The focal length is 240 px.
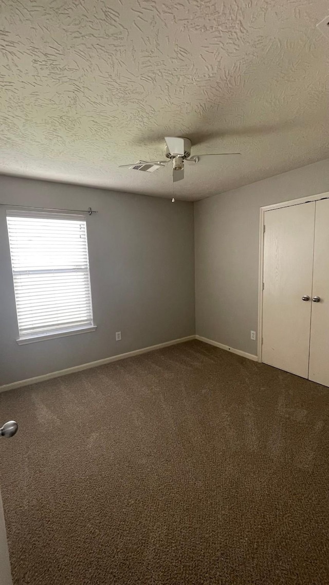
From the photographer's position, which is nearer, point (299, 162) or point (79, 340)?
point (299, 162)

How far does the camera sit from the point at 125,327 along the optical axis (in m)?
3.71

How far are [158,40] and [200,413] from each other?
8.64ft

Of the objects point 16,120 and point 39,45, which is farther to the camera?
point 16,120

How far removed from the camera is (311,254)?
2.71 m

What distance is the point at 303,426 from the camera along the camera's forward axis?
2086 millimetres

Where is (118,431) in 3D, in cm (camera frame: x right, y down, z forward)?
(-40, 122, 214)

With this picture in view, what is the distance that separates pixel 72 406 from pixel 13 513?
109 centimetres

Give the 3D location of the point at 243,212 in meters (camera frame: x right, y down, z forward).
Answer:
(1.11, -1.13, 3.41)

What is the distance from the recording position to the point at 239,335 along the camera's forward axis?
3.69m

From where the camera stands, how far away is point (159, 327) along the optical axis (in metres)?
4.04

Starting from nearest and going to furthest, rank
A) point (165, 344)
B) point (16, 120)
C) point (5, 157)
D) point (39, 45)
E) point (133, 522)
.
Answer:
1. point (39, 45)
2. point (133, 522)
3. point (16, 120)
4. point (5, 157)
5. point (165, 344)

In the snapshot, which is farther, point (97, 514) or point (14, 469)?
point (14, 469)

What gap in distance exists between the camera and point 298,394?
8.46 feet

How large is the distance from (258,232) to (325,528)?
2.85m

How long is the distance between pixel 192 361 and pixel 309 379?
1465mm

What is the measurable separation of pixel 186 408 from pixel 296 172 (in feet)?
9.36

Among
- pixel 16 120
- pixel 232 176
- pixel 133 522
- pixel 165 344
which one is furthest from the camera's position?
pixel 165 344

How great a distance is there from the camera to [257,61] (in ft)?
4.04

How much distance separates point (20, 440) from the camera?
6.74 feet

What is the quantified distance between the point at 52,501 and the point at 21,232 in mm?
2597

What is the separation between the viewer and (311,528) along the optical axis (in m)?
1.32

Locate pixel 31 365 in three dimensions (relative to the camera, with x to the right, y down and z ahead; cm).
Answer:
(-165, 91, 302)
